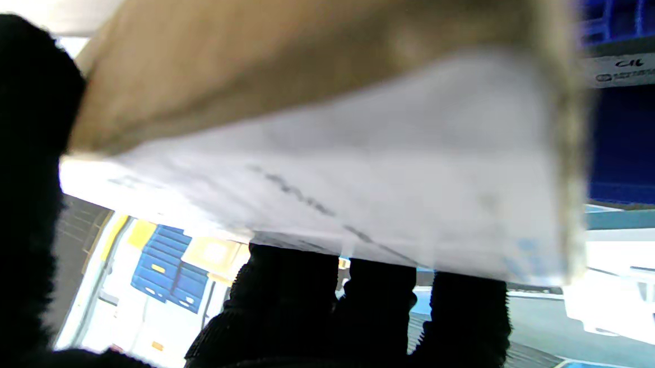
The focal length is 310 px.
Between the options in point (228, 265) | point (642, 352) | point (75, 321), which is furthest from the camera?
point (75, 321)

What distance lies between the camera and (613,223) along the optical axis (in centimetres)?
34.7

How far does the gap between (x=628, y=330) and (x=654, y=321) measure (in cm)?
2.5

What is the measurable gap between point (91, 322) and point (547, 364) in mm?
669

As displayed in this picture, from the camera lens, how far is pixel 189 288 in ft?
1.499

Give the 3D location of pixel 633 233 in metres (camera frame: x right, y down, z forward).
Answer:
(0.317, 0.052, 0.340)

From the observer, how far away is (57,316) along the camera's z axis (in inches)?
20.73

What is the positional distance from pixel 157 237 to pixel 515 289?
0.538 metres

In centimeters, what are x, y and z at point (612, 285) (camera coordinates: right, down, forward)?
(29.6, 10.6, 33.7)

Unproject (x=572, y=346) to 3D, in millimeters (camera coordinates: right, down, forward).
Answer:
(250, 167, 327)

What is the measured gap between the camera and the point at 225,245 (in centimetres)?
46.8

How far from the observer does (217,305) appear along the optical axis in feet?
1.410

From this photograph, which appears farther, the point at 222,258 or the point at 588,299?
the point at 222,258

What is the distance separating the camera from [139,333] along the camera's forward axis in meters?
0.463

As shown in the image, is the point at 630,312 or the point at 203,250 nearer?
the point at 630,312

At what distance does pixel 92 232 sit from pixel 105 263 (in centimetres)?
9.3

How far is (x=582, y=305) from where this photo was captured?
1.110 ft

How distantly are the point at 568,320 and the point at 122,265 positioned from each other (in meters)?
0.651

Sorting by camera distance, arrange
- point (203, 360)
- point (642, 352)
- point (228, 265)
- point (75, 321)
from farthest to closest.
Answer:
point (75, 321) > point (228, 265) > point (642, 352) > point (203, 360)

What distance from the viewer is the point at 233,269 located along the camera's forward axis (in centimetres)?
44.4

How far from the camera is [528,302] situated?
352mm

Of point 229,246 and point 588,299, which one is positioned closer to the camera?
point 588,299

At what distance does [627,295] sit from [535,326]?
9.3cm
